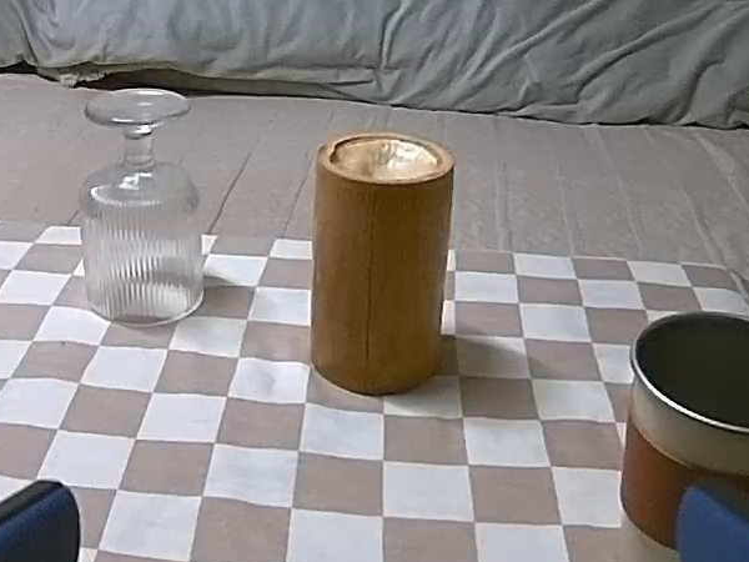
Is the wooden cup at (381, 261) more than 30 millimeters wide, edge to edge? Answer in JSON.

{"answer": true}

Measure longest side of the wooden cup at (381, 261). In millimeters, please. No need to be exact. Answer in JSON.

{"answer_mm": 134}

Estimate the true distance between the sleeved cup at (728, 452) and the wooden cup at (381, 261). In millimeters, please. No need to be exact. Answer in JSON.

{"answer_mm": 199}

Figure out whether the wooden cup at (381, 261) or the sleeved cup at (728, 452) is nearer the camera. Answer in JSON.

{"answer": "sleeved cup"}

